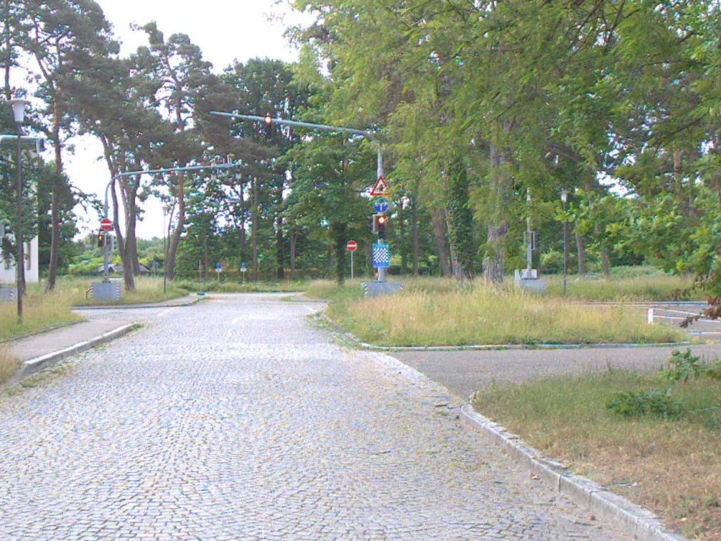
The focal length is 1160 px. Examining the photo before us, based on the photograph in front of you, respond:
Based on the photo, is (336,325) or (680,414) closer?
(680,414)

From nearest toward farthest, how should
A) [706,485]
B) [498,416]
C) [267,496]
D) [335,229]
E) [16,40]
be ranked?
1. [706,485]
2. [267,496]
3. [498,416]
4. [16,40]
5. [335,229]

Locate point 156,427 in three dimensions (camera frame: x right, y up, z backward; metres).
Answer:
(-2.06, -1.51, -11.63)

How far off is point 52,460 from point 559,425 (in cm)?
448

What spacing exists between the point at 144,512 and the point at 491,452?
4.04 m

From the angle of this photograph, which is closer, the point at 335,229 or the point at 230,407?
the point at 230,407

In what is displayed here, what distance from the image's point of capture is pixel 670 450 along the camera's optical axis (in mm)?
9107

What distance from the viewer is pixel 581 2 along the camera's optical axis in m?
12.7

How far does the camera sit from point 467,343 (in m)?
24.4

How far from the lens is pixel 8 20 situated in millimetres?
56723

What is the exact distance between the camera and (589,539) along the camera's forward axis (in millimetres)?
6959

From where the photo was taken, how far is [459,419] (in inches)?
513

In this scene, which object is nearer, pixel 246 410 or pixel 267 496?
pixel 267 496

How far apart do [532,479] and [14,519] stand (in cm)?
409

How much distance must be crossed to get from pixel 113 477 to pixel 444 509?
266 centimetres

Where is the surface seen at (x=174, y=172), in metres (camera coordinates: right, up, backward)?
(-9.74, 4.92, -60.33)

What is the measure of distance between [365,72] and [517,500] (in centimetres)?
595

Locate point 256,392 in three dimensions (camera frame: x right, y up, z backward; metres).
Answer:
(-1.37, -1.52, -15.08)

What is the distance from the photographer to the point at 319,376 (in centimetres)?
1760

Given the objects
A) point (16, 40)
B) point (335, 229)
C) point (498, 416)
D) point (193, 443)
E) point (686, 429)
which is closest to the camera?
point (686, 429)

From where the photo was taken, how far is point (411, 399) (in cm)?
1491

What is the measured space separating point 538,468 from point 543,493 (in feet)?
2.96

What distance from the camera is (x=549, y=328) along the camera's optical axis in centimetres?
2516
